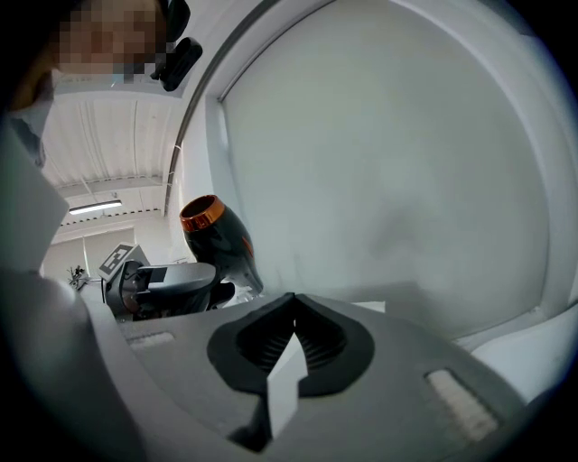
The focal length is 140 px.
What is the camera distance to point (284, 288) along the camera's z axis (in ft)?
2.55

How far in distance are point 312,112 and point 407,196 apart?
55.5 cm

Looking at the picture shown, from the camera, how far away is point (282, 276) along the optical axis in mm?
775

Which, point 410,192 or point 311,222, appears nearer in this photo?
point 410,192

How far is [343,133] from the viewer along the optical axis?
46.9cm

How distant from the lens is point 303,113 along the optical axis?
558mm

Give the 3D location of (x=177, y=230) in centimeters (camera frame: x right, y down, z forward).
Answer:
(-219.7, 5.2, 217.7)

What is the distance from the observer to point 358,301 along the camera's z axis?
0.51 m

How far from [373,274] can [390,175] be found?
37.1 centimetres

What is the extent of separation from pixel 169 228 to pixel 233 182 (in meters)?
4.00

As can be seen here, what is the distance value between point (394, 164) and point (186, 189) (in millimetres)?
1911

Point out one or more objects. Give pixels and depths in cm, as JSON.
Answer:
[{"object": "dryer", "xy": [220, 237], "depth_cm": 15.6}]

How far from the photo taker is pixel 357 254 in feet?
1.65

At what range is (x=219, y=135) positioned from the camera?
37.77 inches

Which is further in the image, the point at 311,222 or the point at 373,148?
the point at 311,222

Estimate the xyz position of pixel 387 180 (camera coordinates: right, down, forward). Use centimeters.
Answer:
(33.4, -16.4, 40.5)

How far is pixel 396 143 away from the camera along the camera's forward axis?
1.186 feet
